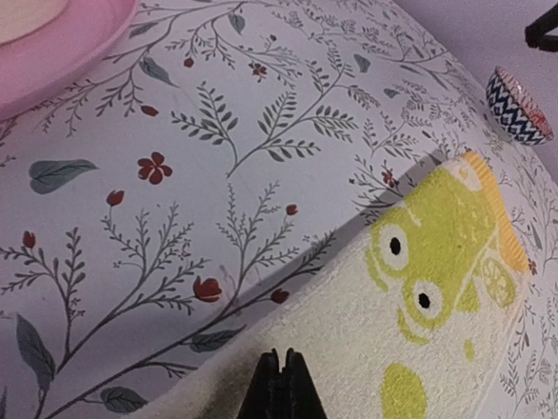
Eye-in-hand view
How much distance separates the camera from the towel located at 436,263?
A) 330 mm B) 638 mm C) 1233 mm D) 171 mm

D) 171 mm

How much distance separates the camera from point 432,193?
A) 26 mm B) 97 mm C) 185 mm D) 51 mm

C) 185 mm

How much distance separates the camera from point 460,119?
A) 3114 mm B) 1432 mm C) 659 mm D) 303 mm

D) 303 mm

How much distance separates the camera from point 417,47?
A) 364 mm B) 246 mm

A) 364 mm

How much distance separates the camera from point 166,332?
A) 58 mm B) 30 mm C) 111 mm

C) 111 mm

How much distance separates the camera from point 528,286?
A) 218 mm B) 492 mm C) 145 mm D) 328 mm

A) 218 mm

